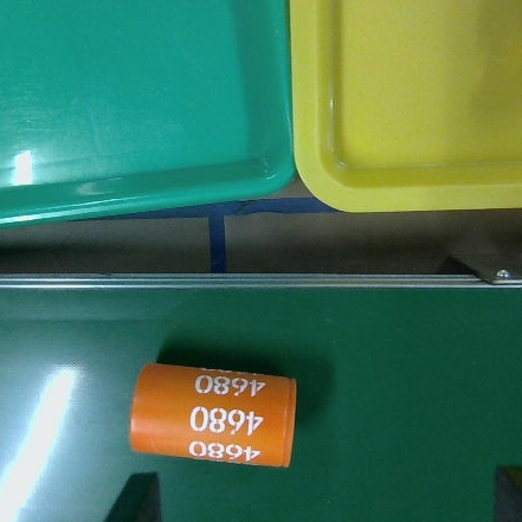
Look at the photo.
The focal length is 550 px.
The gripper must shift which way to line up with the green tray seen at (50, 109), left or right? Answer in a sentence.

Aligning the TCP with the green tray seen at (50, 109) requires a shift to the left.

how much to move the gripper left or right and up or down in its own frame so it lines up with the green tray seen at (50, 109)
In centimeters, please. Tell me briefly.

Move 15.3 cm to the left and 14.3 cm up.

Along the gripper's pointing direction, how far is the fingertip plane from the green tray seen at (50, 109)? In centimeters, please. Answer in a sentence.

The fingertips would draw level with the green tray seen at (50, 109) after a forward move of 18.8 cm.

